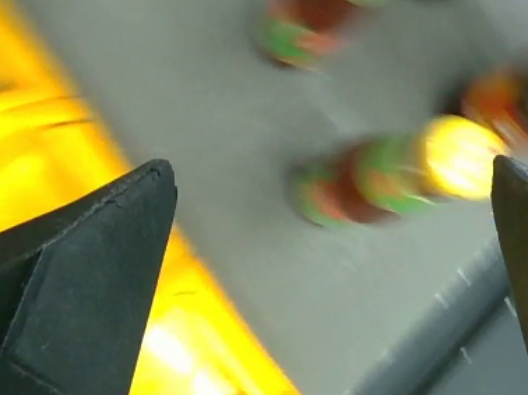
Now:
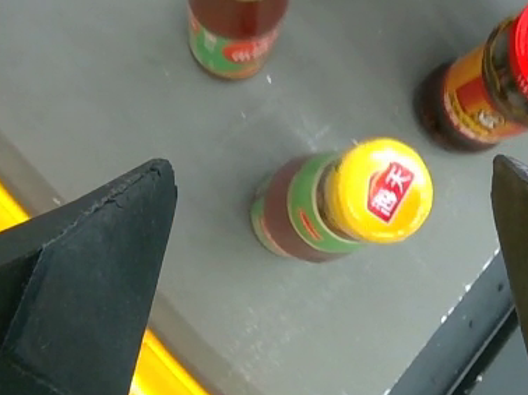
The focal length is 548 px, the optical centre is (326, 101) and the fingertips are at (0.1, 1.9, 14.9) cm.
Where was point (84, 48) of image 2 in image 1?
[164, 20]
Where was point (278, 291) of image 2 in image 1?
[306, 255]
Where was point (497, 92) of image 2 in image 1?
[518, 104]
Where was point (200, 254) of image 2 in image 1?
[248, 214]
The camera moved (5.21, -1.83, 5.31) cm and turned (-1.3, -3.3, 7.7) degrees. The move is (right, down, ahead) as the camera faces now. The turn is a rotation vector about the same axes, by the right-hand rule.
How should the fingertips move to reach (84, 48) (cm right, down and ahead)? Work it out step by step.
In image 1: (164, 20)
Lens distortion: small
Without the rotation = (164, 20) rotated by (1.3, 3.3, -7.7) degrees = (187, 29)
Parallax in x = 187 - 84 = 103 px
Pixels from centre = 187 - 326 = -139 px
Depth = (focal length * move right - pixels from centre * move ahead) / parallax = (548 * 5.21 - (-139) * 5.31) / 103 = (2855.08 - (-738.09)) / 103 = 3593.17 / 103 = 34.9 cm
Right of the camera = (x - centre x) * depth / focal length = (84 - 326) * 34.9 / 548 = -15.4 cm
Down from the camera = (y - centre y) * depth / focal length = (48 - 101) * 34.9 / 548 = -3.4 cm
Offset = (right, down, depth) - fingertips = (-15.4, -3.4, 34.9) - (0.1, 1.9, 14.9) = (-15.5, -5.3, 20.0) cm
Between the fingers? no
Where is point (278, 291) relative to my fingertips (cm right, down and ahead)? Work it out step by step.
In image 1: (306, 255)
Lens distortion: small
Without the rotation = (306, 255) rotated by (1.3, 3.3, -7.7) degrees = (357, 241)
Parallax in x = 357 - 278 = 79 px
Pixels from centre = 357 - 326 = 31 px
Depth = (focal length * move right - pixels from centre * move ahead) / parallax = (548 * 5.21 - 31 * 5.31) / 79 = (2855.08 - 164.61) / 79 = 2690.47 / 79 = 34.1 cm
Right of the camera = (x - centre x) * depth / focal length = (278 - 326) * 34.1 / 548 = -3.0 cm
Down from the camera = (y - centre y) * depth / focal length = (291 - 101) * 34.1 / 548 = 11.8 cm
Offset = (right, down, depth) - fingertips = (-3.0, 11.8, 34.1) - (0.1, 1.9, 14.9) = (-3.1, 9.9, 19.2) cm
Between the fingers? no
